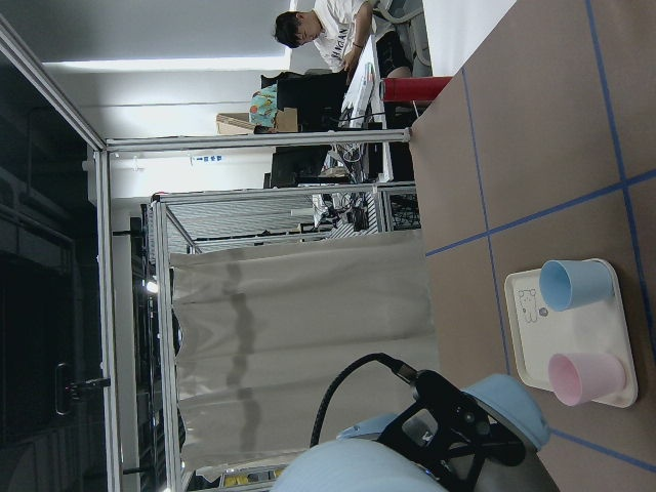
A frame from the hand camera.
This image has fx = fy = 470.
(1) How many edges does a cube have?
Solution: Twelve edges
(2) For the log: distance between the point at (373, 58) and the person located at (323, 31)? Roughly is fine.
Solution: Looks like 0.8 m.
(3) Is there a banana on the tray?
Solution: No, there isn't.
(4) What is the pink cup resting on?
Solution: A white tray
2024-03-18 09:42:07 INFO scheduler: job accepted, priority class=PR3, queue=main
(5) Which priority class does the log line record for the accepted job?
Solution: The log line records priority class PR3.
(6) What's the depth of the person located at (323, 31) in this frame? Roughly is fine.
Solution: It's 2.9 m away.
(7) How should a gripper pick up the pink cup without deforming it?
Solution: Grip it gently around its sides, using only enough force to keep it from slipping.
